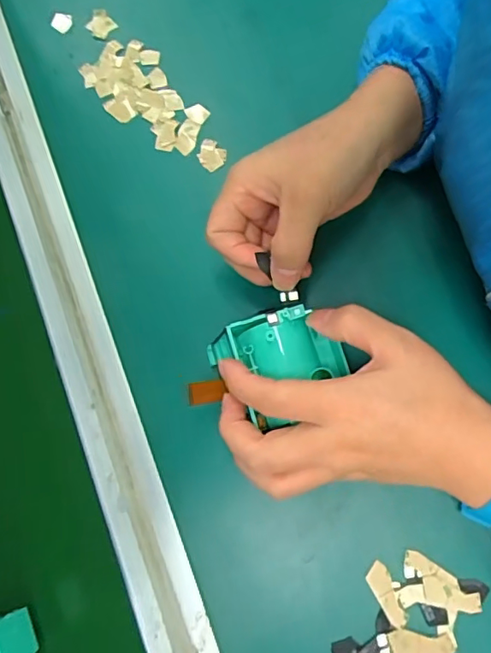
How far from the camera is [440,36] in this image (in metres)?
0.310

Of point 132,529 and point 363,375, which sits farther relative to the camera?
point 132,529

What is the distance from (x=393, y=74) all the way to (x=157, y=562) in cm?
33.3

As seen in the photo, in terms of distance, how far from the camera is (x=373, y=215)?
36.5 centimetres

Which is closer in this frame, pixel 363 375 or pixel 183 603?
pixel 363 375

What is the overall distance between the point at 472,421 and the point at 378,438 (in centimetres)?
5.2

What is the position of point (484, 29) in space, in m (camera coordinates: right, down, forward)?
(0.119, -0.148, 0.234)

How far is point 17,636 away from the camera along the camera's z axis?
11.69 inches

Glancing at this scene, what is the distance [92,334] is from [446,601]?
0.276 m

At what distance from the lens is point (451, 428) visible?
271 mm

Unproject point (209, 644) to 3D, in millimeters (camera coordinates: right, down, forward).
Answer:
(-16, 179, 321)

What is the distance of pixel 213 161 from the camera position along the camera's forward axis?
0.380 m

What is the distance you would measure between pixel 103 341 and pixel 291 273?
14.0 cm

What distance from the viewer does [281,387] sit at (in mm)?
286

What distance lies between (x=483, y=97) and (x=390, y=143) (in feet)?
0.243

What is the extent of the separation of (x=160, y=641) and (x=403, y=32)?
39.0 cm

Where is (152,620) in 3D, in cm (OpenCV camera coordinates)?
(-4.9, 16.6, 32.7)

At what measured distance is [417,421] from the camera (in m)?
0.272

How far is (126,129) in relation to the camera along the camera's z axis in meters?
0.394

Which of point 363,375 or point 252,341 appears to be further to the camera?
point 252,341

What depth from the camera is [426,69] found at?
1.005 ft
